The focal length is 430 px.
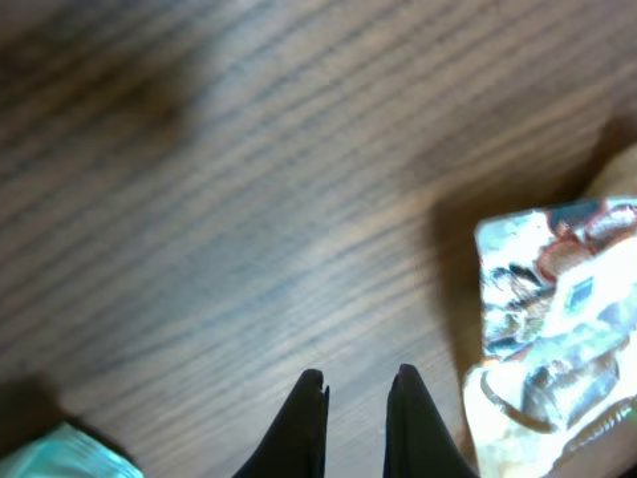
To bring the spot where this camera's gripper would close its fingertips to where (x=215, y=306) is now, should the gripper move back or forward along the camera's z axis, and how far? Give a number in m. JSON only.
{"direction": "forward", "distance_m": 0.052}

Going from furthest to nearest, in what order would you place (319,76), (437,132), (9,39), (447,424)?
(447,424)
(437,132)
(319,76)
(9,39)

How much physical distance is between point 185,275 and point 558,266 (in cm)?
13.4

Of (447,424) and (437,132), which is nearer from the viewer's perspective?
(437,132)

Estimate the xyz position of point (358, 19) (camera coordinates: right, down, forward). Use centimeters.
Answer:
(1.2, -6.4, 12.4)

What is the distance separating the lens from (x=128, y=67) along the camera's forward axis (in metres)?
0.109

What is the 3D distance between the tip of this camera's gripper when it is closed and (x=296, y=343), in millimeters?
73

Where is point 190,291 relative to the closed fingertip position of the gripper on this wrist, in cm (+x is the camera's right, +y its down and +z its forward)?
(-4.3, -1.7, 4.7)

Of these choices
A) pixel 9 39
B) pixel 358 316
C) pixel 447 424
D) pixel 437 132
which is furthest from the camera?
pixel 447 424

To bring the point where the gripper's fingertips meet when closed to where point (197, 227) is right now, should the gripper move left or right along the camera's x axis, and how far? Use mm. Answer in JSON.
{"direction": "left", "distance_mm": 39}

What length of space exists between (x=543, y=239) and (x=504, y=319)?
0.035 meters

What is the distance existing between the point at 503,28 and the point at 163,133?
0.377 ft

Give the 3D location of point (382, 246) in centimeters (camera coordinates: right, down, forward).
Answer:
(2.4, 0.3, 16.3)

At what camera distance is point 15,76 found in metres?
0.102

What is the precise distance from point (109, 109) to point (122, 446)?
0.120 metres

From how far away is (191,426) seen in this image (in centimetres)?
16.6

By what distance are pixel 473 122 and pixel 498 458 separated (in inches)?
7.15

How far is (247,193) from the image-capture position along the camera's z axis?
0.442 feet

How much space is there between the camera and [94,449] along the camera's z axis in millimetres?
145

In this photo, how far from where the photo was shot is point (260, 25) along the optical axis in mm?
116

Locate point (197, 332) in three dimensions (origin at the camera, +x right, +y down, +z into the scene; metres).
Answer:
(-0.042, 0.032, 0.149)

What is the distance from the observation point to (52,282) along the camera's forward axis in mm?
125

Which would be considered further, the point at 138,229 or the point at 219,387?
the point at 219,387

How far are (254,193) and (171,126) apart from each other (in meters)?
0.031

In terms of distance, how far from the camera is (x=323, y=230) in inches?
5.92

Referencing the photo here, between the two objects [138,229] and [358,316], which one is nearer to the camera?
[138,229]

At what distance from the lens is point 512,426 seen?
0.216 m
